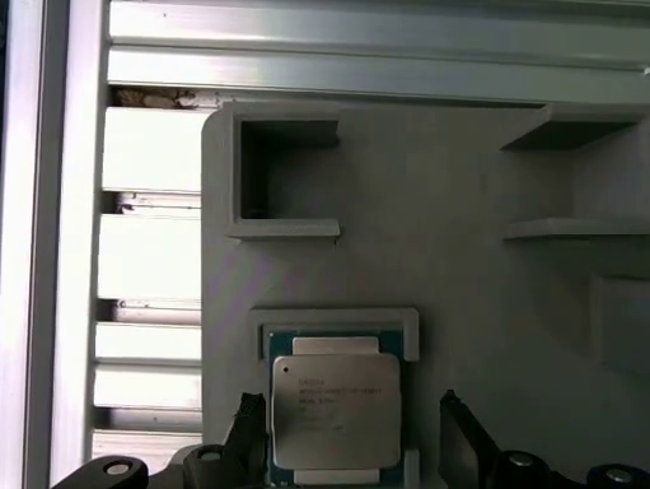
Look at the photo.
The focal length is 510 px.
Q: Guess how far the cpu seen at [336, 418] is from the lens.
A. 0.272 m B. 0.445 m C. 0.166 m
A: C. 0.166 m
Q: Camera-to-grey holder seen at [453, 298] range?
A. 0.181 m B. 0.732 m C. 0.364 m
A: A. 0.181 m
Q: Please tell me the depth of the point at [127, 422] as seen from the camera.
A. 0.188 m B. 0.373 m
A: A. 0.188 m
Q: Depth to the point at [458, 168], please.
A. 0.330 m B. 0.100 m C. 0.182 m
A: C. 0.182 m
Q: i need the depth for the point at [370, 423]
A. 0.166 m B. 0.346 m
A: A. 0.166 m
